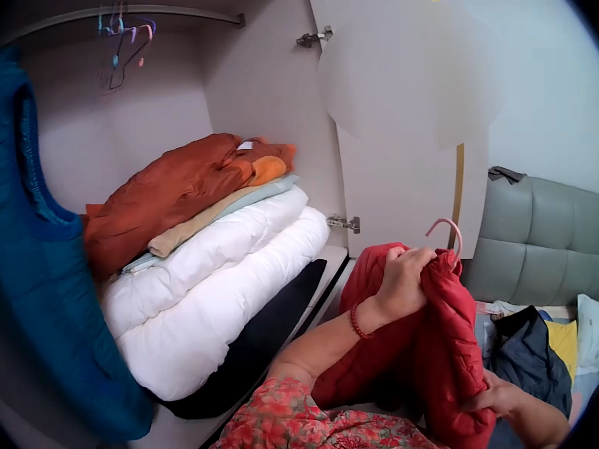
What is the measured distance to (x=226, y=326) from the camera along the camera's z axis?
0.417m

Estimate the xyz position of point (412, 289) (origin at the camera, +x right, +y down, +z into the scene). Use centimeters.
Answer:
(14.8, 8.5, 26.8)

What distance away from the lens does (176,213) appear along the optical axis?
409mm

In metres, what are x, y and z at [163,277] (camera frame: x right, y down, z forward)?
(-0.258, 0.102, 0.376)

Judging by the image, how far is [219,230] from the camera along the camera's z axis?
1.564 feet

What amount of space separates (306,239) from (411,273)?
44.4 cm

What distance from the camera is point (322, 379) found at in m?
0.485

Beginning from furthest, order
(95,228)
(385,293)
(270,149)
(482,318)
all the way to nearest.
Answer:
(482,318)
(270,149)
(95,228)
(385,293)

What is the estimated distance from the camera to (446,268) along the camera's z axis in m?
0.232

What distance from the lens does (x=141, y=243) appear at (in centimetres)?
37.9

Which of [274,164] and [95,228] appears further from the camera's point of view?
[274,164]

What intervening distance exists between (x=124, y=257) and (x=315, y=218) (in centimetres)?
56.9

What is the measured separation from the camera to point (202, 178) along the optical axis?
45.0 centimetres

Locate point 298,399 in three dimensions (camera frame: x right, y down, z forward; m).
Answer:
(0.002, 0.222, 0.231)

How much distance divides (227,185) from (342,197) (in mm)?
371

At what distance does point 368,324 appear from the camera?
29.2cm

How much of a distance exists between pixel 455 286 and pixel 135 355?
52.4 cm

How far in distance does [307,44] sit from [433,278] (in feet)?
2.134

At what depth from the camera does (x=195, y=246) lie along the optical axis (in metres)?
0.429

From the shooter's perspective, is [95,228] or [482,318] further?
[482,318]

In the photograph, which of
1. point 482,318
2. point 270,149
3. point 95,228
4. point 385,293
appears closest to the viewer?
point 385,293

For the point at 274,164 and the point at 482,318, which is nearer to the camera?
the point at 274,164

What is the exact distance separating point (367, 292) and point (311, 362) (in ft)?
0.591
